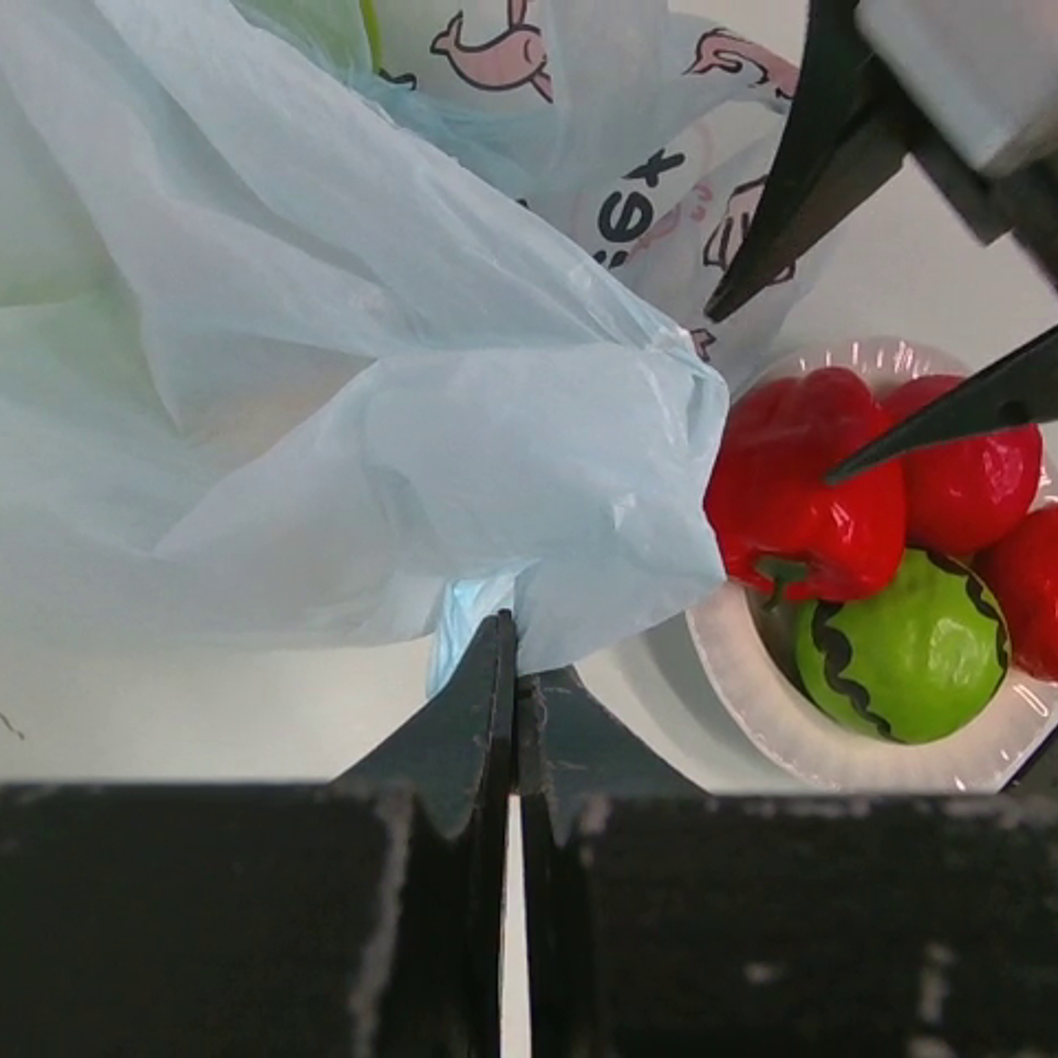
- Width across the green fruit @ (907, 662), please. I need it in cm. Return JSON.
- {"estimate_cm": 7.9}
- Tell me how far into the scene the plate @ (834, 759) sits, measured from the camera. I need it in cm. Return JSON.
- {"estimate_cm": 35.9}
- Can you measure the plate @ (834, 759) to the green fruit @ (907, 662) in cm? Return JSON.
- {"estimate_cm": 6.0}
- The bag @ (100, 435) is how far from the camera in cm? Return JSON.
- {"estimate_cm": 33.3}
